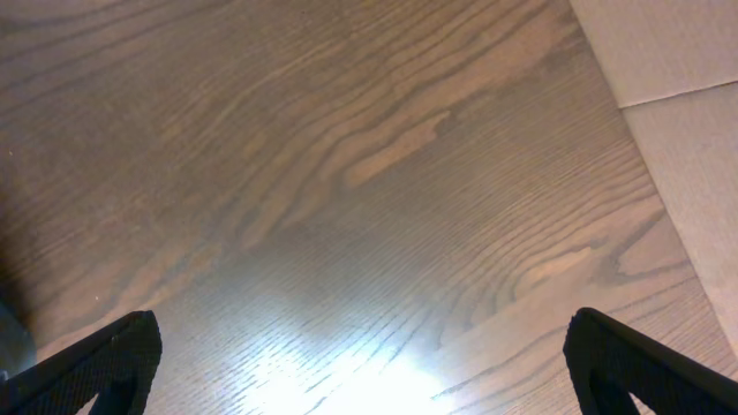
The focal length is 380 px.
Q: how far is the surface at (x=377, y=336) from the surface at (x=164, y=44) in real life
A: They're about 32.5 centimetres apart.
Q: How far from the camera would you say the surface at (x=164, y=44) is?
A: It's about 31.8 centimetres away.
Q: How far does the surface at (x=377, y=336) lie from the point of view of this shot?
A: It's 36.0 centimetres away.
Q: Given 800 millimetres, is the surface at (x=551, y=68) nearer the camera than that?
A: Yes
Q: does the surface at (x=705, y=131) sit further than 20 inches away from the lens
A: No
